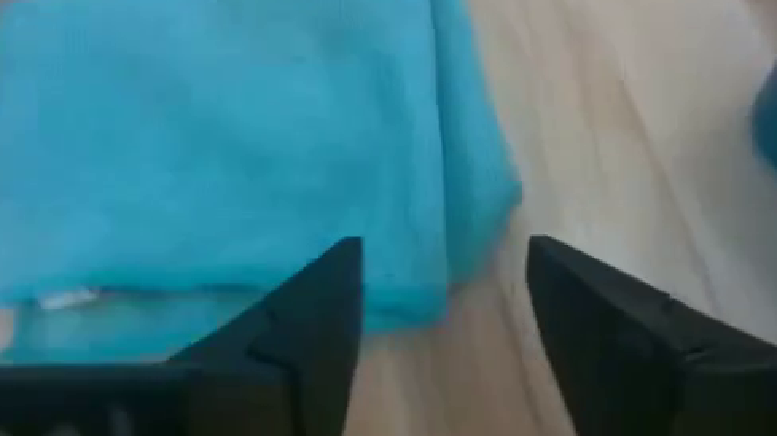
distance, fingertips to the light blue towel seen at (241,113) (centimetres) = 9.7
